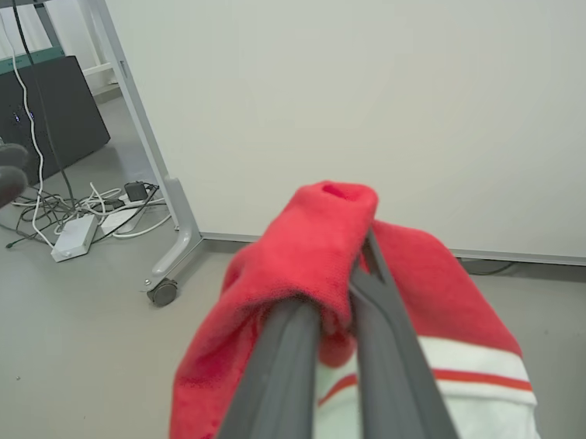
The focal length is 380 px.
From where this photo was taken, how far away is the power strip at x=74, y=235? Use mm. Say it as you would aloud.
One thousand two hundred seventy millimetres
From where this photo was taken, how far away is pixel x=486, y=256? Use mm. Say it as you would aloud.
Seven hundred twenty-five millimetres
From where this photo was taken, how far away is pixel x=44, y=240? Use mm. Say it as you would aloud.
One thousand three hundred twenty-eight millimetres
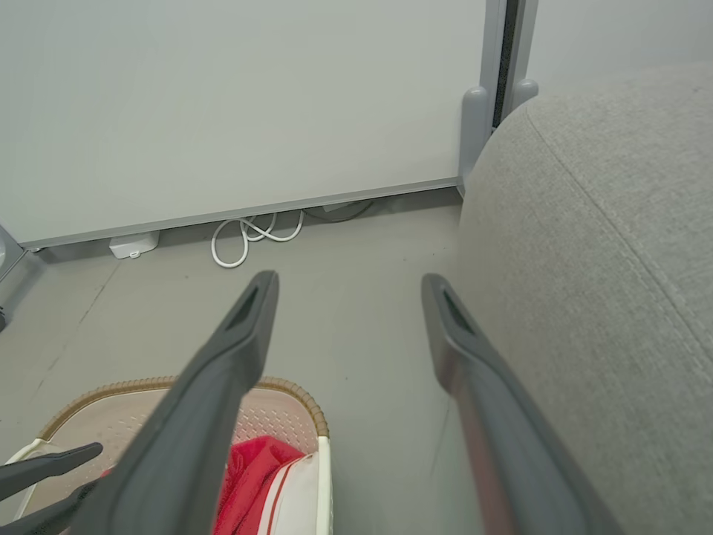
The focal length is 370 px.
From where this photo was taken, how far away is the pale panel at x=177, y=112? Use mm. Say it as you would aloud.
Five hundred sixty-seven millimetres
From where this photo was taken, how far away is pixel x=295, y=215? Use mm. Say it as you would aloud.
Seven hundred ninety-five millimetres
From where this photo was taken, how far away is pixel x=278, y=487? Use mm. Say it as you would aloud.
Three hundred sixty-two millimetres
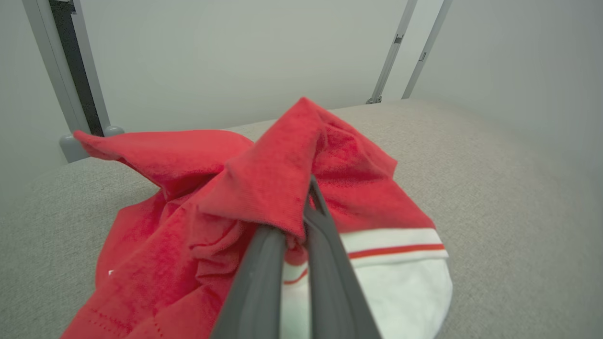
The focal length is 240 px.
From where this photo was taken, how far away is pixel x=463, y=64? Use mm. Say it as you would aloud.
Eight hundred forty-two millimetres
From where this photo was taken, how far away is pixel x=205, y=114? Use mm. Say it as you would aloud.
Six hundred forty-five millimetres
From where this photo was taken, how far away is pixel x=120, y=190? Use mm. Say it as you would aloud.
Two hundred thirty-one millimetres
